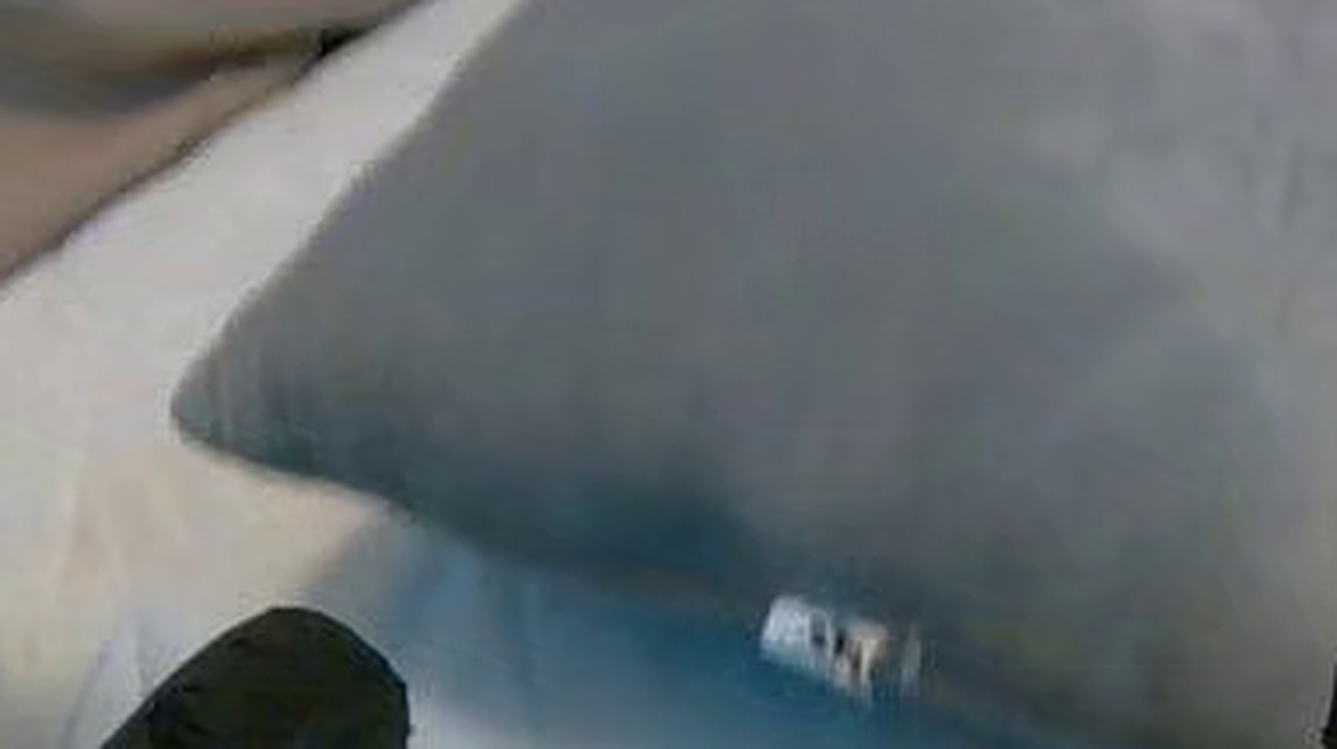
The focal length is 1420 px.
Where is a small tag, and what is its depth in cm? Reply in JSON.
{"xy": [845, 649], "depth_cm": 26.0}
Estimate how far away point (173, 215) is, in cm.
53.9
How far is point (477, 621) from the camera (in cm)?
38.0
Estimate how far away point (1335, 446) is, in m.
0.236
